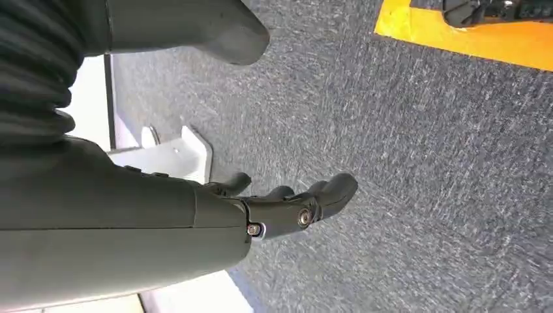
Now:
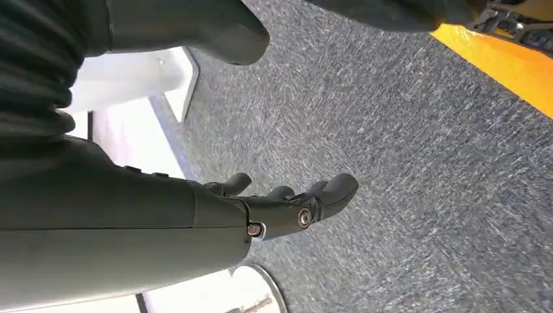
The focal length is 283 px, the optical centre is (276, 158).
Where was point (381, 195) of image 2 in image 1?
[430, 217]
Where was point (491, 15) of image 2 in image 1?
[474, 6]
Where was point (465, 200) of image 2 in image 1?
[530, 193]
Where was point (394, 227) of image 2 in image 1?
[458, 249]
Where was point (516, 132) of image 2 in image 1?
[551, 103]
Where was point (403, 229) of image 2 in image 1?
[469, 248]
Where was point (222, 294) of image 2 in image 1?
out of view
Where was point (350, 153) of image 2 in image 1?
[381, 182]
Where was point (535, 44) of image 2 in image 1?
[531, 16]
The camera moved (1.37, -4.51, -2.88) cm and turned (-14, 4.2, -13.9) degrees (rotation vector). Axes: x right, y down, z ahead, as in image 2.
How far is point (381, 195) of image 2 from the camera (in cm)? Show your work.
Match in image 1: (430, 217)
Lens distortion: small
With the camera's turn undone = (430, 217) rotated by (14, -4.2, 13.9) degrees = (390, 177)
Shift in y = 177 - 195 = -18 px
Pixels from centre = 177 - 158 = 19 px
Depth = (focal length * move down - pixels from centre * move ahead) / shift = (283 * (-4.51) - 19 * (-2.88)) / (-18) = (-1276.33 - (-54.72)) / (-18) = -1221.61 / (-18) = 67.9 cm
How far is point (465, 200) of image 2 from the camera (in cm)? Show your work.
Match in image 1: (530, 193)
Lens distortion: small
With the camera's turn undone = (530, 193) rotated by (14, -4.2, 13.9) degrees = (483, 177)
Shift in y = 177 - 200 = -23 px
Pixels from centre = 177 - 158 = 19 px
Depth = (focal length * move down - pixels from centre * move ahead) / shift = (283 * (-4.51) - 19 * (-2.88)) / (-23) = (-1276.33 - (-54.72)) / (-23) = -1221.61 / (-23) = 53.1 cm
